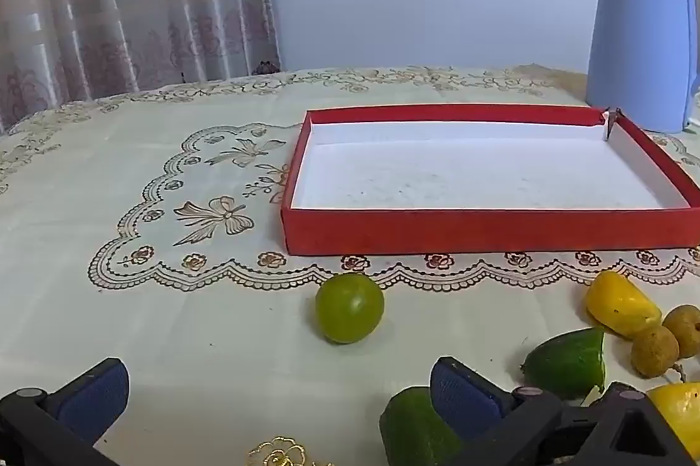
Input: I need the width of the green lime at [348, 301]. Give it in centimetres. Roughly is fine. Return JSON.
Output: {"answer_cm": 3}
Input: Quick check: how far is the blue kettle at [645, 72] from the red tray at [383, 179] (centimetres)? Roughly is fine. Return JSON.
Output: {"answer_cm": 38}
Input: Say the depth of the green lime at [348, 301]. Give it in centimetres. Roughly is fine. Return JSON.
Output: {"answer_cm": 22}
